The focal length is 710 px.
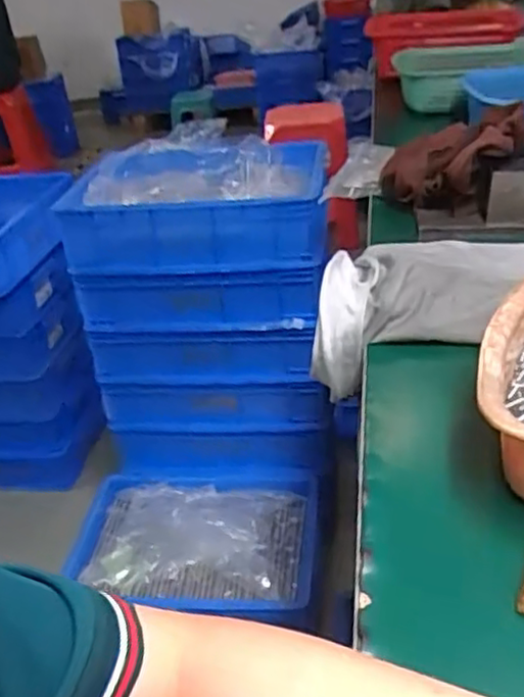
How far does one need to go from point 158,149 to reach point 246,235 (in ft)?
0.978

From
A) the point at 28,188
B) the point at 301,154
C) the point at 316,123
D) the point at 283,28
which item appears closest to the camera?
the point at 301,154

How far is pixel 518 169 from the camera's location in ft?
2.393

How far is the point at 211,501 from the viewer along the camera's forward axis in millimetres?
1172

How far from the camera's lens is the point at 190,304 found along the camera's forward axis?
3.490 feet

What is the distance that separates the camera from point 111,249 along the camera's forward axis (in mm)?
1039

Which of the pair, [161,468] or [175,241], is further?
[161,468]

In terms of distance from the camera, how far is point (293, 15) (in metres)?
2.596

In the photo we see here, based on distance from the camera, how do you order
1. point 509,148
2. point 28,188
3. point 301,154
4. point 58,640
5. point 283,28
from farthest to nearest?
1. point 283,28
2. point 28,188
3. point 301,154
4. point 509,148
5. point 58,640

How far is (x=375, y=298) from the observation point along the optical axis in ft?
1.915

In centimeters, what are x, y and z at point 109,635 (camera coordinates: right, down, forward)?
(-6.4, 12.1, 29.0)

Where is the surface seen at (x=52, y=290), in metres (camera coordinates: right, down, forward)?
(-0.400, -0.110, 1.367)

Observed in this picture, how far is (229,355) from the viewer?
3.641ft

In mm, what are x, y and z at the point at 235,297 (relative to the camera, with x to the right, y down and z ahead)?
(-39, -74, 1048)

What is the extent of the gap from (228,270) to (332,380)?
1.421ft

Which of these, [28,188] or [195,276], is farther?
[28,188]

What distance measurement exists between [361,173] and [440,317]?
39.1cm

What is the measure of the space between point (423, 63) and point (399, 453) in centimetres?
80.4

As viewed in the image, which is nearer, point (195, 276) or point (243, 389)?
point (195, 276)

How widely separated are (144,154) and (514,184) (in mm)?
661

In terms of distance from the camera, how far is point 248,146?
42.92 inches

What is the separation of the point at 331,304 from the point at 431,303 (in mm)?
82

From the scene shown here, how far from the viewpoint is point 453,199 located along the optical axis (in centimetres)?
77.6
